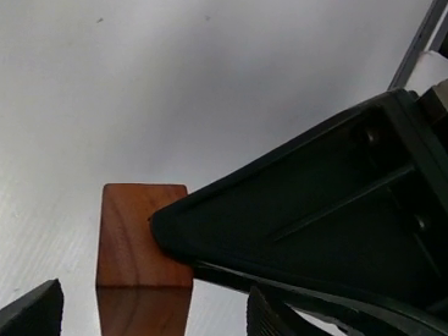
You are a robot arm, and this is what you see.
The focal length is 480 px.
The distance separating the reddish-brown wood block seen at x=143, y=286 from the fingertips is 0.7 cm.
